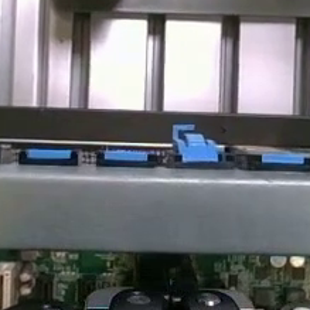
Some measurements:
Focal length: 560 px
Q: Which is more close to camera, the point at <153, 102> or the point at <51, 203>?
A: The point at <51, 203>.
Q: Which is more close to camera, the point at <136, 80> or the point at <262, 233>?
A: The point at <262, 233>.
Q: Depth of the point at <42, 195> from the viewer (cm)?
A: 12.5 cm.
Q: If you stretched a string from the point at <262, 233> straight to the point at <69, 207>, how long would it be (cm)?
A: 4.4 cm.
Q: Need depth of the point at <69, 207> from the camera. (Unit: cm)
A: 12.6 cm.
